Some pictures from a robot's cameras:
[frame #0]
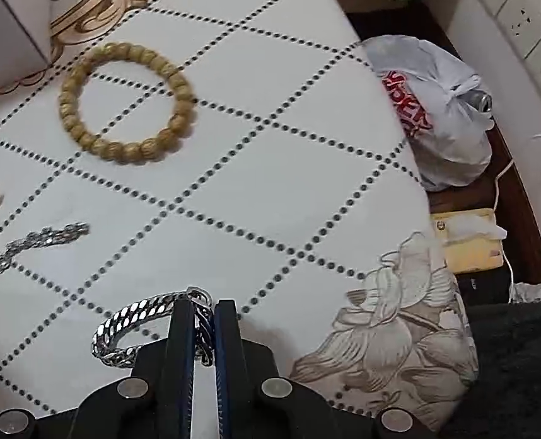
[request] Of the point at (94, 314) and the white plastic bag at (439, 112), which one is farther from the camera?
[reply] white plastic bag at (439, 112)
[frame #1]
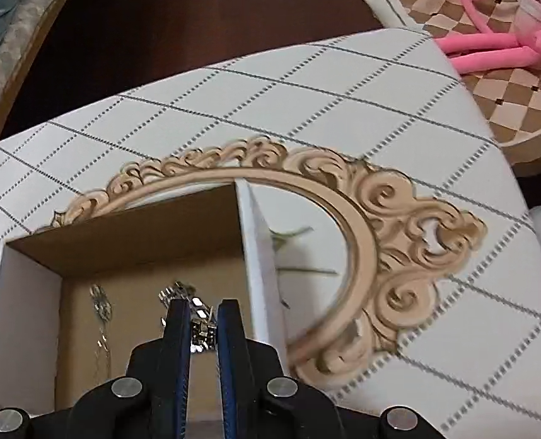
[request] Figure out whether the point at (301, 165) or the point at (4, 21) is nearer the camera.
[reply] point at (301, 165)
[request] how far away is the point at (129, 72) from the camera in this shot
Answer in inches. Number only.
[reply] 44.9
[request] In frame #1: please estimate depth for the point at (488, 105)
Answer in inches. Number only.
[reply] 21.4
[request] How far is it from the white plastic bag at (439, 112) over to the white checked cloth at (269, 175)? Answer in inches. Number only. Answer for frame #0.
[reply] 16.8
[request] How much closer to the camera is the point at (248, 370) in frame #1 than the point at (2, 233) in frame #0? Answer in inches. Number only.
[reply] 3.3
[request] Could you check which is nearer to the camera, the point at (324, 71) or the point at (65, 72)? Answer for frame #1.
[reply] point at (324, 71)
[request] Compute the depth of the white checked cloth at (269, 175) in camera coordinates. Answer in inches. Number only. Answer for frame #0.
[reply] 7.1
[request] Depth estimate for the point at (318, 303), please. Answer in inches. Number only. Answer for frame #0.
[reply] 6.6
